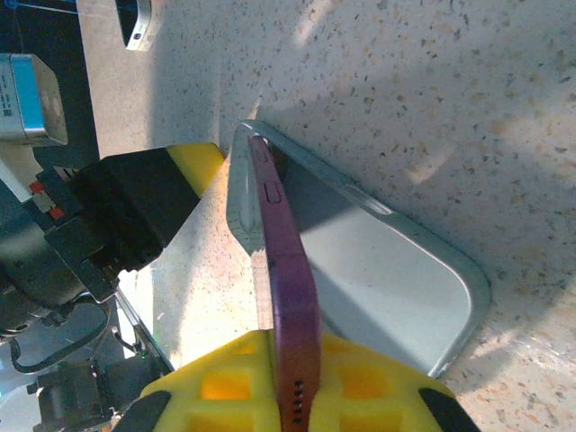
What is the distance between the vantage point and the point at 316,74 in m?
0.152

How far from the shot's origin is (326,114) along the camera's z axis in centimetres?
15.1

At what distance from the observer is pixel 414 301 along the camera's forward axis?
0.123m

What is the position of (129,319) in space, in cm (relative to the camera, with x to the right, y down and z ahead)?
(-28.4, 17.7, 62.2)

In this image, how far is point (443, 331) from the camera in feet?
0.379

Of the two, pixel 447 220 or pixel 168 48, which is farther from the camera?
pixel 168 48

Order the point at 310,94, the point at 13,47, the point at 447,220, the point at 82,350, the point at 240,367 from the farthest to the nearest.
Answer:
the point at 13,47, the point at 82,350, the point at 310,94, the point at 447,220, the point at 240,367

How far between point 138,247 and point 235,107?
0.100 m

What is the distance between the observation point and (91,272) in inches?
6.67

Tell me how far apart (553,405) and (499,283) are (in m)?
0.035

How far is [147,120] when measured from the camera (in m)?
0.365

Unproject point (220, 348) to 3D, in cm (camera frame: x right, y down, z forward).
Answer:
(-1.6, 2.9, 8.0)

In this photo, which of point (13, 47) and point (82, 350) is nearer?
point (82, 350)

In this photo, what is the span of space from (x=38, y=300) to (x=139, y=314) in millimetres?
423

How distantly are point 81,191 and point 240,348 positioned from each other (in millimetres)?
147

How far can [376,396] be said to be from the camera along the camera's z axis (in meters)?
0.067

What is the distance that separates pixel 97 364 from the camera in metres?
0.468

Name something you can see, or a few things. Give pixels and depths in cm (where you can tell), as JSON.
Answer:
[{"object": "phone", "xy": [286, 270], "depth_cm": 6.7}, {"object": "pale clear case", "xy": [387, 270]}]
